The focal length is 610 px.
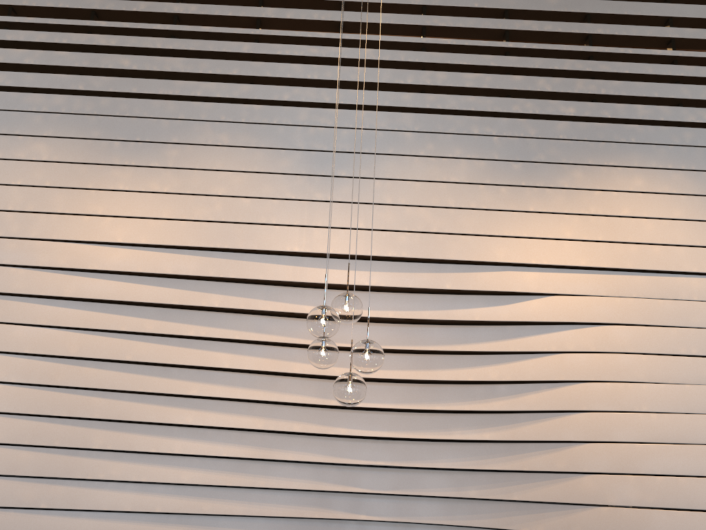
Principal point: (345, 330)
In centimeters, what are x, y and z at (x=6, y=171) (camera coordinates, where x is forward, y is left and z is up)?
(392, 219, 103)

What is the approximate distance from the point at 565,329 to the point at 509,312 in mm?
360

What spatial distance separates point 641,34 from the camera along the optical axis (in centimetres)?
434

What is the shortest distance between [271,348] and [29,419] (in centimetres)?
151

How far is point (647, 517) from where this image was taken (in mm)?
3357

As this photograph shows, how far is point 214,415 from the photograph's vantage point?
12.7 ft

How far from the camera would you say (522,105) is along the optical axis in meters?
4.11

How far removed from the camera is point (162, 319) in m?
3.83

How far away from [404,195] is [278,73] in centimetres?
123

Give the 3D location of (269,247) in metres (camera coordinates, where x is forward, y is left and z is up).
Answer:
(3.82, 0.48, 0.52)

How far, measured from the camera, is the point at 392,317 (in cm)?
386

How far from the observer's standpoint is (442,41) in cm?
426

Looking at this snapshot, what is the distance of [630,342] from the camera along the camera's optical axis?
3.71m

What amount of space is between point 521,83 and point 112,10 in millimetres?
2939

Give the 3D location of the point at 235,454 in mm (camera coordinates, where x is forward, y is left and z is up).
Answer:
(3905, 710, -793)

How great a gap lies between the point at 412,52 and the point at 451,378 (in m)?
2.26

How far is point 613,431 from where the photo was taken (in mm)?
3567

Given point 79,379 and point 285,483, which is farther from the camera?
point 285,483

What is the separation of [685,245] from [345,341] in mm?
2256
